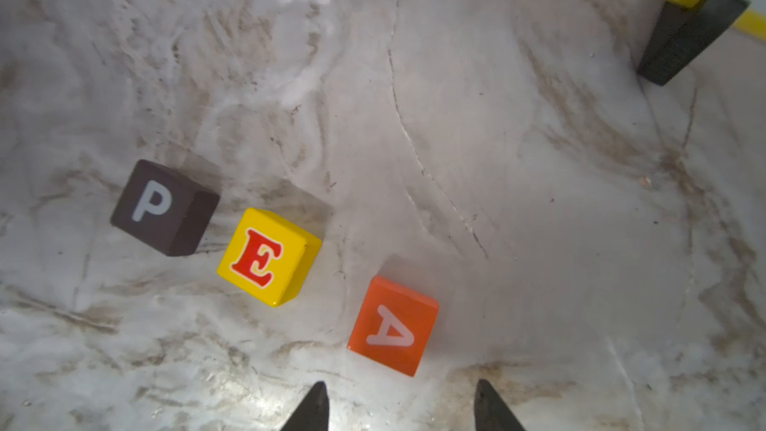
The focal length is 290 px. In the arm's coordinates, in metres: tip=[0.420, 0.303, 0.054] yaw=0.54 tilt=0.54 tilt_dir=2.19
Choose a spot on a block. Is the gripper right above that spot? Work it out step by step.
Block: pixel (392, 324)
Where the gripper would land: (405, 372)
Error right in the picture ≈ -0.005 m
Error up in the picture ≈ 0.018 m
Picture right, in the arm's axes = (cos(yaw), sin(yaw)) = (cos(0.54), sin(0.54)) = (0.858, 0.514)
Picture up, in the arm's axes = (-sin(yaw), cos(yaw)) = (-0.514, 0.858)
Move = error right · picture right + error up · picture up = -0.005 · (0.858, 0.514) + 0.018 · (-0.514, 0.858) = (-0.014, 0.013) m
Target = tip + move = (0.420, 0.303) + (-0.014, 0.013) = (0.406, 0.316) m
Length of the move = √((-0.014)² + 0.013²) = 0.019 m
Lined up (within 0.02 m)? 0.019 < 0.02, so yes
